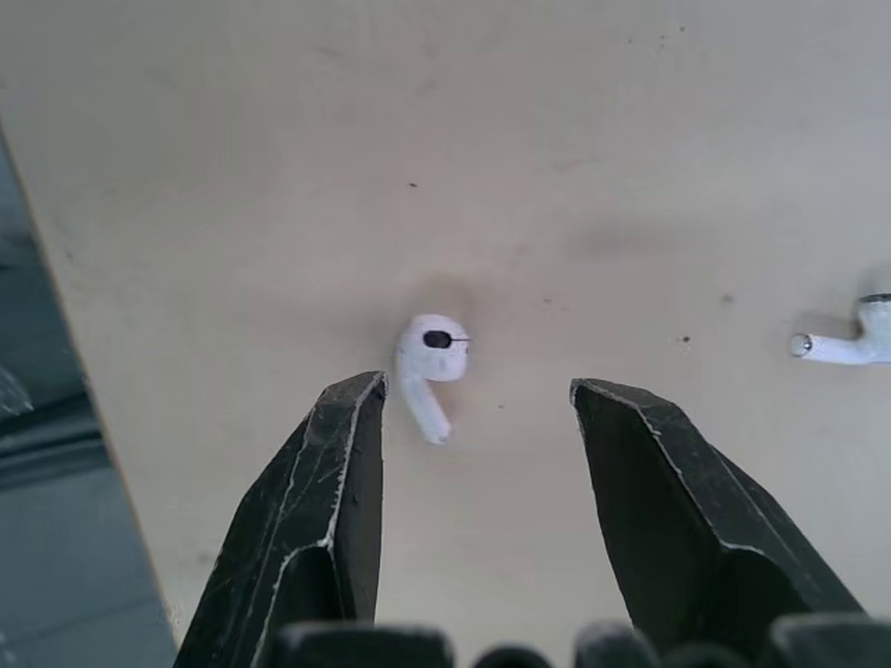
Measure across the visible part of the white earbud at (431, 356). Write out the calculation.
Actual size ≈ 2.8 cm
Endpoints: (423, 433), (436, 314)
Size in the image = √((436 - 423)² + (433 - 314)²) = 120 px
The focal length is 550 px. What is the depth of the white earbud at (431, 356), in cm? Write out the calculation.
Depth = focal length × actual size / size in the image = 550 × 2.8 / 120 = 12.8 cm
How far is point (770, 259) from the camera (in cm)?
12.5
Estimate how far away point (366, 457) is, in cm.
7.9
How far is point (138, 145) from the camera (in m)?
0.108
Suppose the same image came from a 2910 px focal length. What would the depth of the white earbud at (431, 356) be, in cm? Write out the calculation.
Depth = focal length × actual size / size in the image = 2910 × 2.8 / 120 = 67.9 cm
